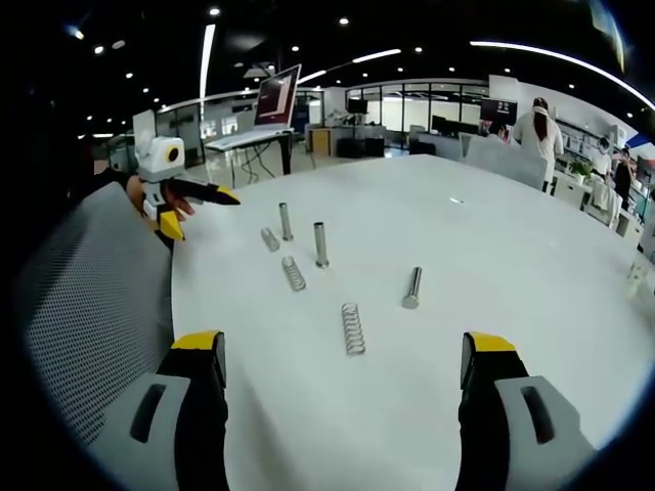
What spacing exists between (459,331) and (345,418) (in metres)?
0.13

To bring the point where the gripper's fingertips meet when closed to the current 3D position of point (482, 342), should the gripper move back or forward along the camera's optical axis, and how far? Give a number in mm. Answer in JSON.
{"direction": "back", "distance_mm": 50}

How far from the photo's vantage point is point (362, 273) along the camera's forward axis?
26.2 centimetres

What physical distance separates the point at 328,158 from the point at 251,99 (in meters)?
2.86

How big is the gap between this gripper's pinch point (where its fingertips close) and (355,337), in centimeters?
6.3

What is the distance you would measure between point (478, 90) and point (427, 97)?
1414 millimetres

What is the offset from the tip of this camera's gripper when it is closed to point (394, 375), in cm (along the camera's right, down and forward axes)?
(4.3, 4.6, 1.9)

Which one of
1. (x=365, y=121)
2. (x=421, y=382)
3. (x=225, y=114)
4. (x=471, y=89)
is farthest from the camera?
(x=365, y=121)

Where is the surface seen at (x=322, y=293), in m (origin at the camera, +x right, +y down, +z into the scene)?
(-0.014, 0.057, 0.235)

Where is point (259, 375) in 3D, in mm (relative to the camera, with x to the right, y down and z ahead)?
(-63, 111, 147)

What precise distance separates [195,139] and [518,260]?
6297 mm

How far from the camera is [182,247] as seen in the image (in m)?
0.33

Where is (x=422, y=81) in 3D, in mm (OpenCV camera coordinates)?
(2210, -4090, 4064)

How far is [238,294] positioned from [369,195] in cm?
37.9

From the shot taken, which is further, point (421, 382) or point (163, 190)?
point (163, 190)

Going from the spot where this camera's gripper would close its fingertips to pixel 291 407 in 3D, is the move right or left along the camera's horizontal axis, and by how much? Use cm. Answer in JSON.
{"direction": "left", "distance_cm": 3.7}

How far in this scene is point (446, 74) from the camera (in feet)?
11.60

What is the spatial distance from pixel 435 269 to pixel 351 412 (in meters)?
0.20

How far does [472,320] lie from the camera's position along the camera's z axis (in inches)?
7.12

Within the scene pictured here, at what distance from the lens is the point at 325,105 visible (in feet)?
17.40

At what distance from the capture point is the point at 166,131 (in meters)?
3.83

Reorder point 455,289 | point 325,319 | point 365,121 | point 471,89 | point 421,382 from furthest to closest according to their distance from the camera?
point 365,121 > point 471,89 > point 455,289 > point 325,319 > point 421,382

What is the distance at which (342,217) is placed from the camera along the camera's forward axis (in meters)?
0.40

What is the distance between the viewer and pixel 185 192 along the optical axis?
0.29 m

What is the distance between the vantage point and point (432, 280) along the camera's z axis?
0.24m

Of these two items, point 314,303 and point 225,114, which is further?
point 225,114

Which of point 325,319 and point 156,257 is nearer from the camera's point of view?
point 325,319
